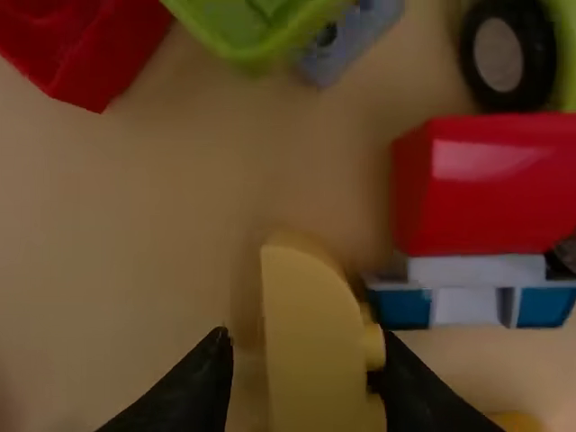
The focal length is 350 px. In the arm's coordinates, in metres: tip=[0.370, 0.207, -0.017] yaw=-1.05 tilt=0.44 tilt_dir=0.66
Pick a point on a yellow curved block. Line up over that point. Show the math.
Yellow curved block: pixel (315, 346)
Where the gripper would land: (297, 346)
Error right in the picture ≈ 0.005 m
Error up in the picture ≈ 0.007 m
Picture right, in the arm's axes = (cos(yaw), sin(yaw)) = (cos(-1.05), sin(-1.05)) = (0.498, -0.867)
Picture up, in the arm's axes = (-sin(yaw), cos(yaw)) = (0.867, 0.498)
Move = error right × picture right + error up × picture up = 0.005 × (0.498, -0.867) + 0.007 × (0.867, 0.498) = (0.009, -0.001) m
Goal = tip + move = (0.370, 0.207) + (0.009, -0.001) = (0.379, 0.206) m
Distance to move = √(0.009² + (-0.001)²) = 0.009 m
Lined up to begin with (within 0.02 m)? 0.009 < 0.02, so yes
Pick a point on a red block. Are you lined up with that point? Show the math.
Red block: pixel (490, 184)
Where the gripper would land: (297, 346)
Error right in the picture ≈ 0.039 m
Error up in the picture ≈ 0.041 m
Picture right, in the arm's axes = (cos(yaw), sin(yaw)) = (cos(-1.05), sin(-1.05)) = (0.498, -0.867)
Picture up, in the arm's axes = (-sin(yaw), cos(yaw)) = (0.867, 0.498)
Move = error right × picture right + error up × picture up = 0.039 × (0.498, -0.867) + 0.041 × (0.867, 0.498) = (0.055, -0.013) m
Goal = tip + move = (0.370, 0.207) + (0.055, -0.013) = (0.425, 0.194) m
Distance to move = √(0.055² + (-0.013)²) = 0.057 m
Lined up (within 0.02 m)? 0.057 ≥ 0.02, so no
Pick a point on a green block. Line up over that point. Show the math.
Green block: pixel (262, 22)
Where the gripper would land: (297, 346)
Error right in the picture ≈ -0.006 m
Error up in the picture ≈ 0.078 m
Picture right, in the arm's axes = (cos(yaw), sin(yaw)) = (cos(-1.05), sin(-1.05)) = (0.498, -0.867)
Picture up, in the arm's axes = (-sin(yaw), cos(yaw)) = (0.867, 0.498)
Move = error right × picture right + error up × picture up = -0.006 × (0.498, -0.867) + 0.078 × (0.867, 0.498) = (0.065, 0.044) m
Goal = tip + move = (0.370, 0.207) + (0.065, 0.044) = (0.435, 0.251) m
Distance to move = √(0.065² + 0.044²) = 0.078 m
Lined up to begin with (within 0.02 m)? 0.078 ≥ 0.02, so no
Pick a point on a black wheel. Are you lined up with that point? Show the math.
Black wheel: pixel (499, 54)
Where the gripper would land: (297, 346)
Error right in the picture ≈ 0.047 m
Error up in the picture ≈ 0.072 m
Picture right, in the arm's axes = (cos(yaw), sin(yaw)) = (cos(-1.05), sin(-1.05)) = (0.498, -0.867)
Picture up, in the arm's axes = (-sin(yaw), cos(yaw)) = (0.867, 0.498)
Move = error right × picture right + error up × picture up = 0.047 × (0.498, -0.867) + 0.072 × (0.867, 0.498) = (0.086, -0.005) m
Goal = tip + move = (0.370, 0.207) + (0.086, -0.005) = (0.456, 0.202) m
Distance to move = √(0.086² + (-0.005)²) = 0.086 m
Lined up (within 0.02 m)? 0.086 ≥ 0.02, so no
